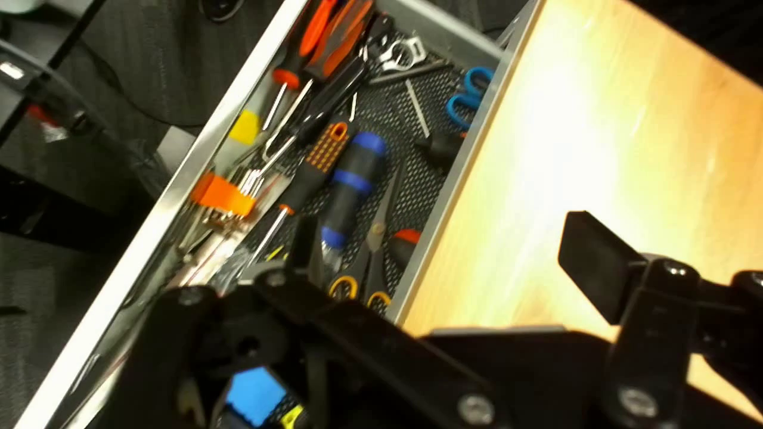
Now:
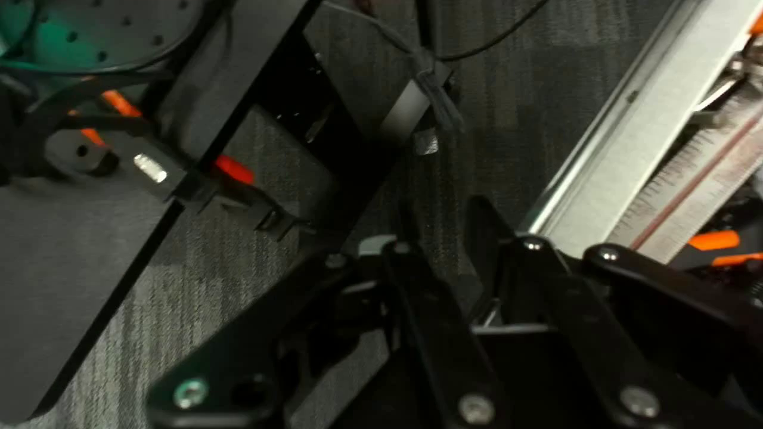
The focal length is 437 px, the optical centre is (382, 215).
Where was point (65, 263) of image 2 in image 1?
out of view
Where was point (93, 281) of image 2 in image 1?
out of view
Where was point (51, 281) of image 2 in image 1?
out of view
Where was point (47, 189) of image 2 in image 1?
out of view
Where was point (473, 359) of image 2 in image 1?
on the gripper
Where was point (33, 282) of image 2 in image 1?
out of view
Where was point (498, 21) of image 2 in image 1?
hidden
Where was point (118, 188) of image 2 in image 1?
out of view
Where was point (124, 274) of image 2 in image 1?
out of view
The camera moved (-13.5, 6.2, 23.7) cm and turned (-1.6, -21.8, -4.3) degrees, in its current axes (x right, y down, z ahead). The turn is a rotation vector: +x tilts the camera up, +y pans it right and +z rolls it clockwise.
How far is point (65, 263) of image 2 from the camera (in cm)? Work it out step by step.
Same point in image 1: out of view, so can't triangulate
Estimated depth: about 23.2 cm
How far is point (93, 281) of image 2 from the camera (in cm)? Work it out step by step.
Same point in image 1: out of view, so can't triangulate
Estimated depth: about 22.8 cm
